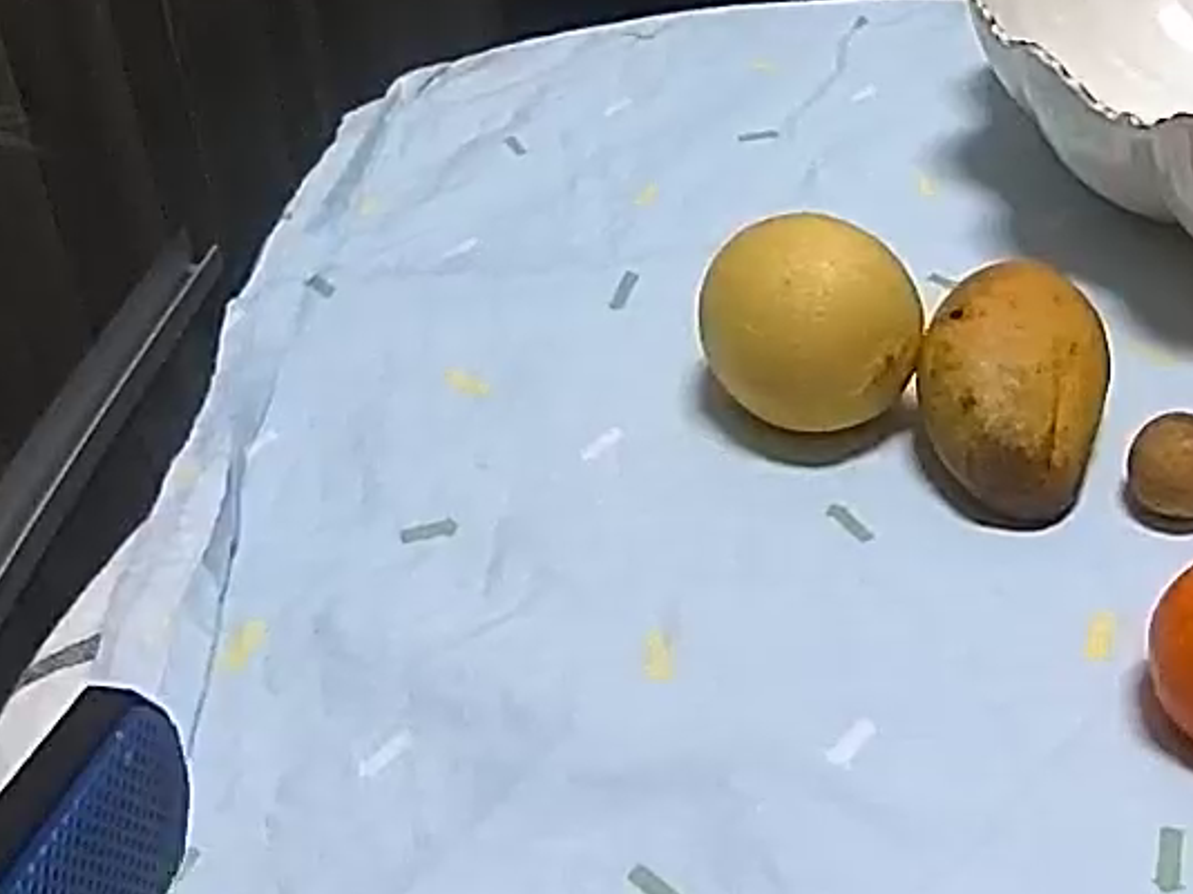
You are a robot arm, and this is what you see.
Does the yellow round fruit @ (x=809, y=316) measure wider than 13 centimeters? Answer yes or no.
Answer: No
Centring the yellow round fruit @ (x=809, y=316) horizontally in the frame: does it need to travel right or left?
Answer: Left
